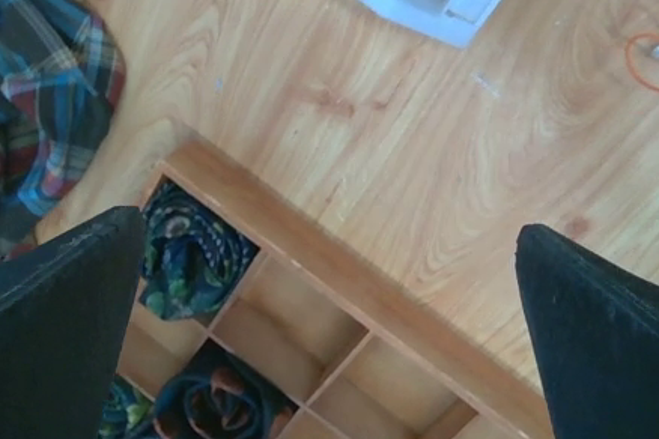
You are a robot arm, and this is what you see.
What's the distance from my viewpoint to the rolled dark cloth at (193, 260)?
41.7 centimetres

